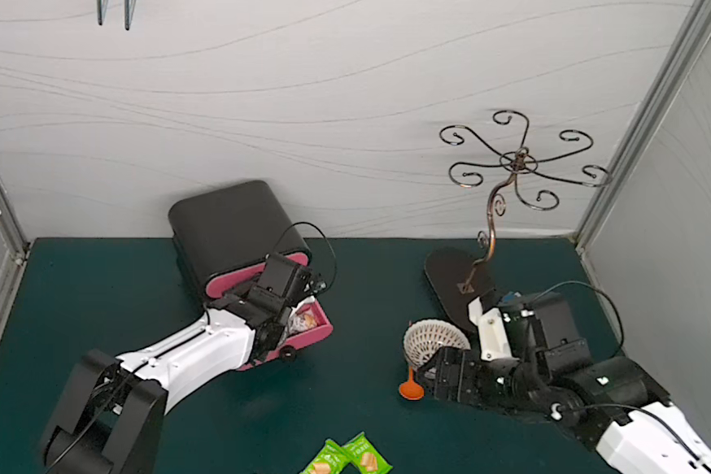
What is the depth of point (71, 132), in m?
1.087
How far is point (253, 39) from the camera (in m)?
0.951
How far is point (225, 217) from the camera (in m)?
1.075
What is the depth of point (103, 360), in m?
0.556
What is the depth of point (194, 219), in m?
1.073
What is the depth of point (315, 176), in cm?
116.3
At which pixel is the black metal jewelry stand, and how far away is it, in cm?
(520, 162), 90.5 cm
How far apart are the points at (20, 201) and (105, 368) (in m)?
0.781
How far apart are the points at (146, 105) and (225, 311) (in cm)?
51.6
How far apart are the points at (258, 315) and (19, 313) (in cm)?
62.9
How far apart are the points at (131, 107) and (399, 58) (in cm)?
46.8
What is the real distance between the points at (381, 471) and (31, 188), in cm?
84.8
